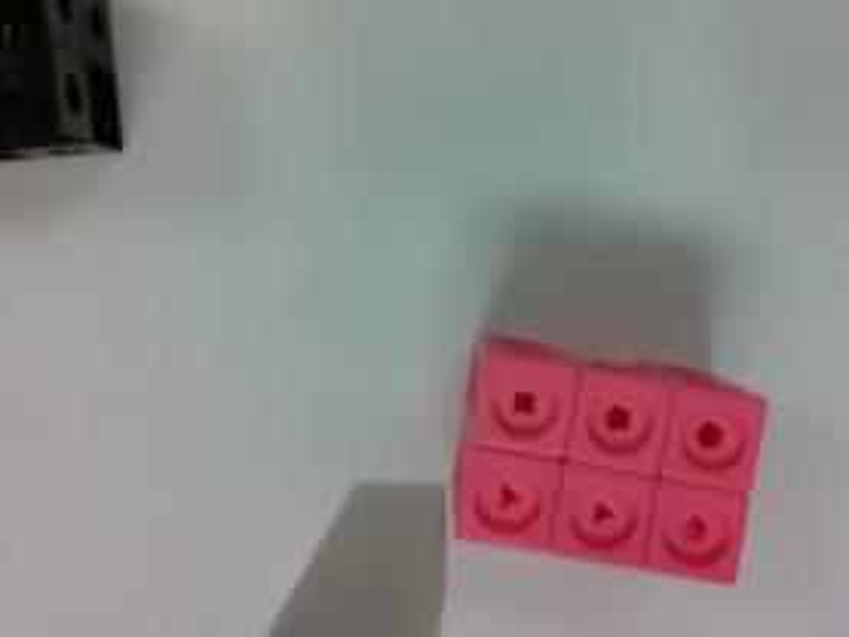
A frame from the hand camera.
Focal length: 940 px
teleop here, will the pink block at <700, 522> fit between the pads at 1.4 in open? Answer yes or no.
yes
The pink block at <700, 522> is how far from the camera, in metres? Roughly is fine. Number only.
0.20
